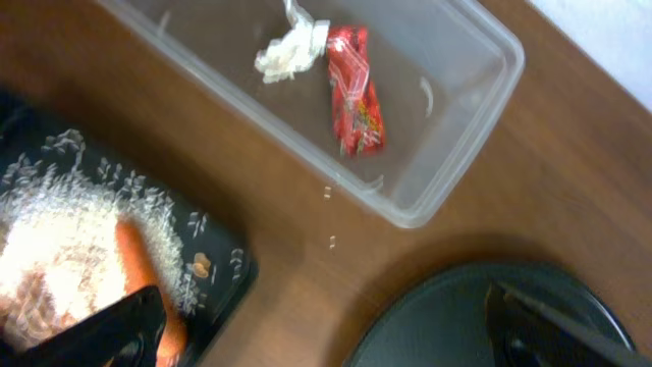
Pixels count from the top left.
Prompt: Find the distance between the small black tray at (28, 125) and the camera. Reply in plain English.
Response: Looking through the camera, the small black tray at (28, 125) is about 29.0 cm away.

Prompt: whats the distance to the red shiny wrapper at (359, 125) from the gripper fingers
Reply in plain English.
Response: The separation between the fingertips and the red shiny wrapper measures 26.5 cm.

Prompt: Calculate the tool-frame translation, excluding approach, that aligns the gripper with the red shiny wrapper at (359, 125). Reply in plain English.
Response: To center the red shiny wrapper at (359, 125) on the tool axis, the gripper moves 3.3 cm to the right and 2.4 cm down.

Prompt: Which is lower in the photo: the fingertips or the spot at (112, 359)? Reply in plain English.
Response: In the photo, the spot at (112, 359) appears lower than the fingertips.

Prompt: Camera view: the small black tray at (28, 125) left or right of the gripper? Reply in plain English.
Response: To grasp the small black tray at (28, 125), the jaws have to slide left.

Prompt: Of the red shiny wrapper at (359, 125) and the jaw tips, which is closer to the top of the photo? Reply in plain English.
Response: The red shiny wrapper at (359, 125) is closer to the top edge than the jaw tips.

